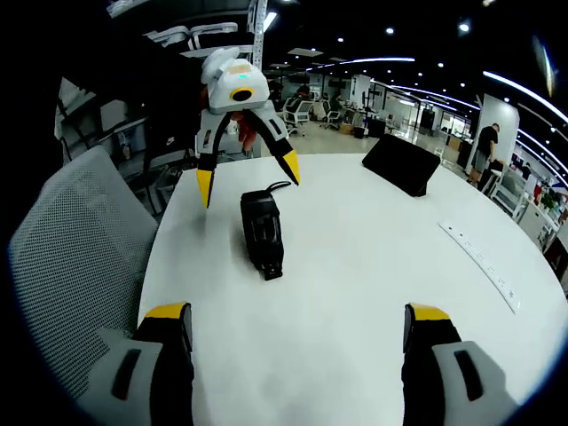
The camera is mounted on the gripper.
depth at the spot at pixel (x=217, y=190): 0.416 metres
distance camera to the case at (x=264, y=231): 0.226 metres
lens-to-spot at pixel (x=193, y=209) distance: 0.352 metres
